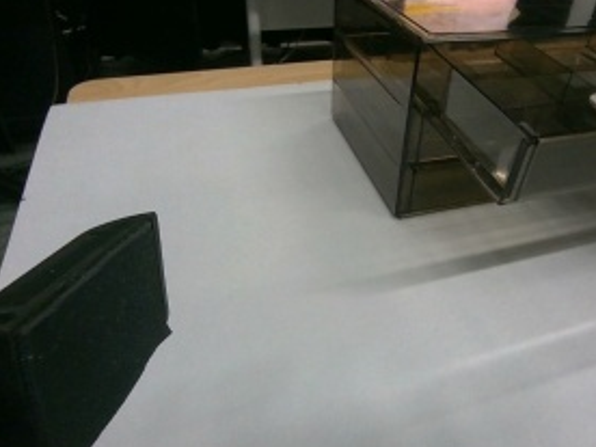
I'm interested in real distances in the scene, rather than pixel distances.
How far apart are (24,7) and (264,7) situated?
0.794m

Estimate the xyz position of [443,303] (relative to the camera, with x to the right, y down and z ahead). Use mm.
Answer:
(71, 39, 223)

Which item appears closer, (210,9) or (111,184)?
(111,184)

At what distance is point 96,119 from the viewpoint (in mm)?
372

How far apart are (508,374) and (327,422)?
80 mm

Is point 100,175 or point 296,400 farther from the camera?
point 100,175

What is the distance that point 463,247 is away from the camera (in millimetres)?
252

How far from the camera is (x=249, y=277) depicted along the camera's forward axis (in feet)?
0.792

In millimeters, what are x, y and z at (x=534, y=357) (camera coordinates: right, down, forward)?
(104, 59, 197)

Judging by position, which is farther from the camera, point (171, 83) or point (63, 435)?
point (171, 83)

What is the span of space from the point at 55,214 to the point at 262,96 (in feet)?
0.619

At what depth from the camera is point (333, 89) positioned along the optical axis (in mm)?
348

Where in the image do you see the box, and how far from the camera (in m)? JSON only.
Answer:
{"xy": [454, 117], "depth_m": 0.208}

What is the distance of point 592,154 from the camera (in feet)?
0.551

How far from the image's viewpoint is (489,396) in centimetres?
18.5

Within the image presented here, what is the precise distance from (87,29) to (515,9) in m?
1.779

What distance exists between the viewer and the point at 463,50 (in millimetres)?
216

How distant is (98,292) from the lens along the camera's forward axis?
2.83 inches
